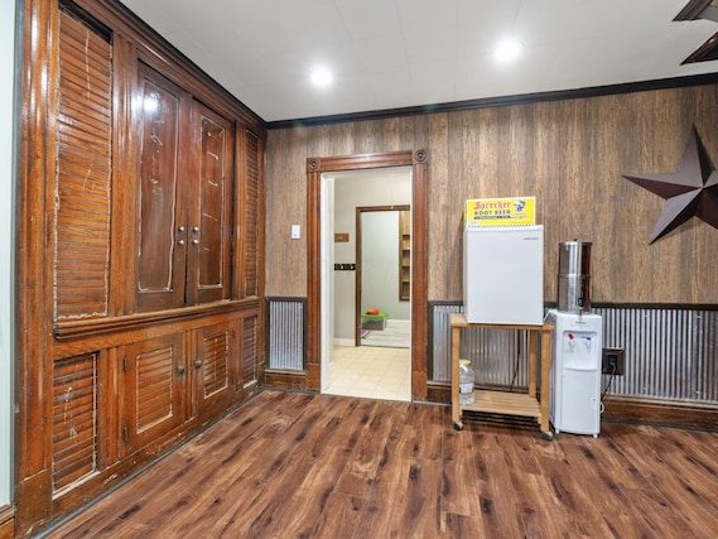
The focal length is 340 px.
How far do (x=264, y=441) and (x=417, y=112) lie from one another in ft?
9.13

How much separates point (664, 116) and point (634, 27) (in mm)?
953

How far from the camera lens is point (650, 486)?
5.68 ft

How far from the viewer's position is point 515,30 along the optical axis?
188 cm

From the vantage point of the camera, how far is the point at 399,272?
5457 mm

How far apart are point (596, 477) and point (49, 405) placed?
2712 millimetres

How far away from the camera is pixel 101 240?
1.72 meters

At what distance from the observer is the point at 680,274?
2.41m

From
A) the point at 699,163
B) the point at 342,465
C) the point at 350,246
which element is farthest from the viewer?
the point at 350,246

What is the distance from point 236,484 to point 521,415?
1.93 m

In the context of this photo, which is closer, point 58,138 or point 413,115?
point 58,138

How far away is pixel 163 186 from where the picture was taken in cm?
209

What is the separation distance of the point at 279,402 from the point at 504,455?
180 cm

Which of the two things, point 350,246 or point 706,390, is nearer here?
point 706,390

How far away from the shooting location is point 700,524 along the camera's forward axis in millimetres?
1470

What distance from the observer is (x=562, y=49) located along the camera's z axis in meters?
2.05

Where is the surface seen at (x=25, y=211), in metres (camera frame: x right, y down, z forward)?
(-1.35, -0.24, 1.39)

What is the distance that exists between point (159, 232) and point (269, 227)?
4.04 feet

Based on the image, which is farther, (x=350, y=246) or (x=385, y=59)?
(x=350, y=246)

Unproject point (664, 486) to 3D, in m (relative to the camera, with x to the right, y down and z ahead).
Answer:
(1.61, 1.14, 1.73)

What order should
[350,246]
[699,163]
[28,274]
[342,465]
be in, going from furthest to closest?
[350,246] > [699,163] > [342,465] > [28,274]

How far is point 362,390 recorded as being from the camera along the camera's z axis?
3.15 meters

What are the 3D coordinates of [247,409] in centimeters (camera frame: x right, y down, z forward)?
(-90, 114, 275)
